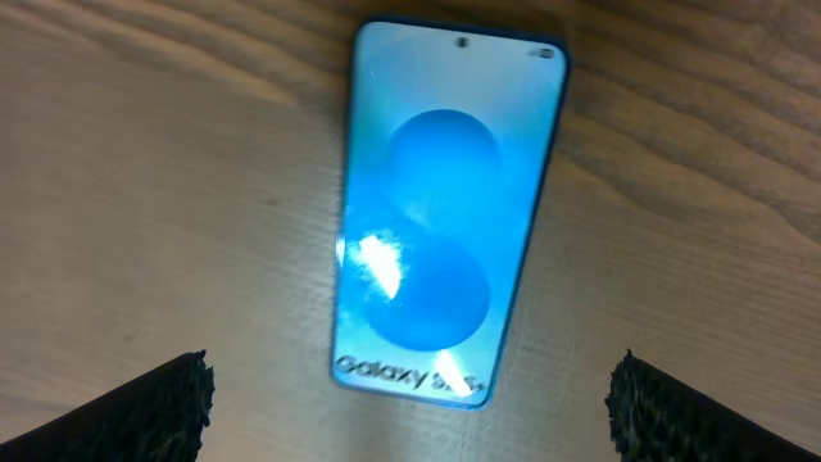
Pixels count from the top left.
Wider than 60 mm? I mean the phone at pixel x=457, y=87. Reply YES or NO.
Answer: YES.
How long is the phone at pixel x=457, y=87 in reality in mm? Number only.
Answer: 155
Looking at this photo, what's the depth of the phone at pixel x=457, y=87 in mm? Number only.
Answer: 145
